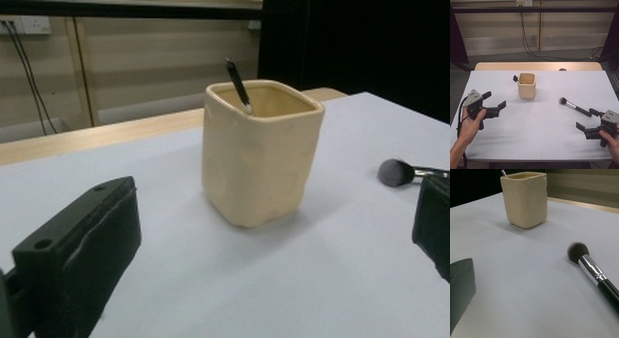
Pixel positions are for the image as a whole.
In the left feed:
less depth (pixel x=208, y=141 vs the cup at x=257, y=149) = The cup at x=257, y=149.
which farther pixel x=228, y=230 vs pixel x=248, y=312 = Pixel x=228, y=230.
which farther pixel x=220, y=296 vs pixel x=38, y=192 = Pixel x=38, y=192.
